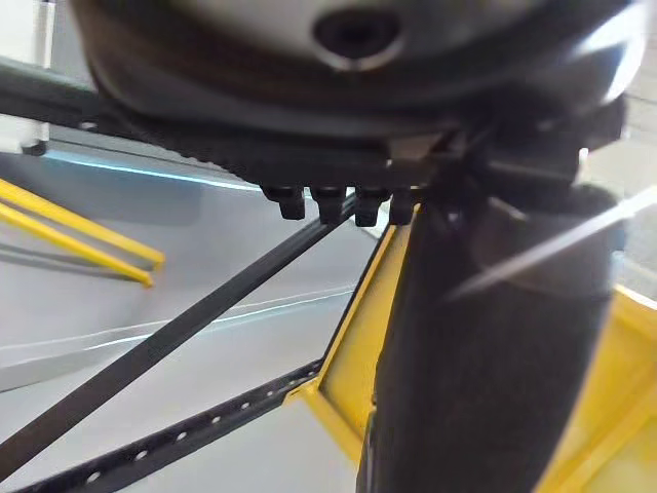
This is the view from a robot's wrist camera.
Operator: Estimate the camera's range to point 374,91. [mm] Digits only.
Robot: 46
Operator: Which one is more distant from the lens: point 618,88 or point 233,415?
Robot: point 233,415
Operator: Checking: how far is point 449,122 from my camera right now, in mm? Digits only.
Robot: 49
